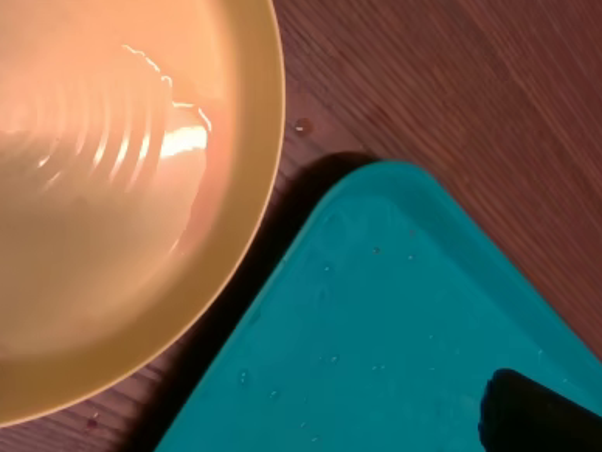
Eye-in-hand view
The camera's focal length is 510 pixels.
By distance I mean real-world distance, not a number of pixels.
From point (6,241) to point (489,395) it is 0.14 m.
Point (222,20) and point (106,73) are 0.05 m apart.
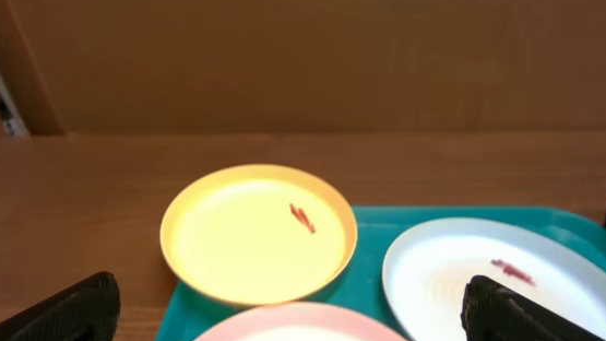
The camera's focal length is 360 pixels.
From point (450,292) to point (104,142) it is 0.56 m.
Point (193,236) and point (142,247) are 0.07 m apart.
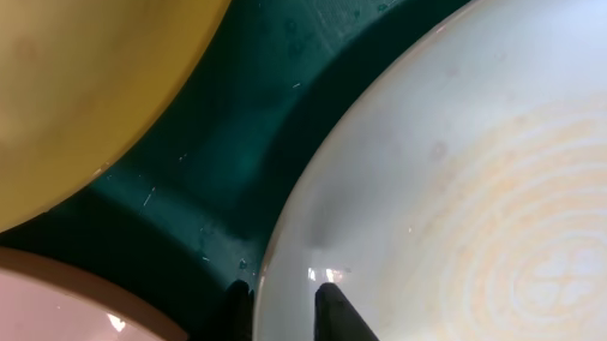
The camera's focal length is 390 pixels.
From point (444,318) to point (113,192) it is 0.10 m.
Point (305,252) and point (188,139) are 0.04 m apart.
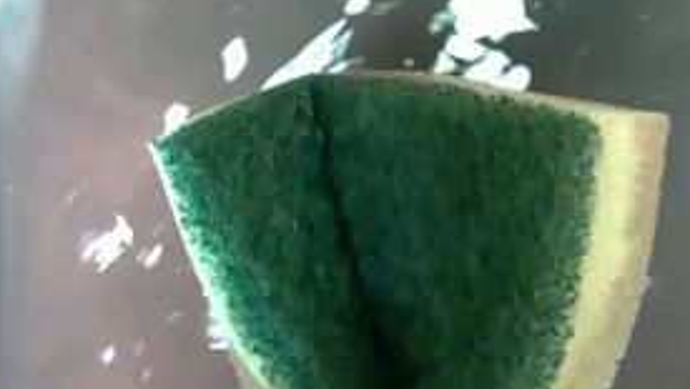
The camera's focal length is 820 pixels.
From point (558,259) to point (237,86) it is 0.09 m.
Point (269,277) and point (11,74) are 0.10 m apart.
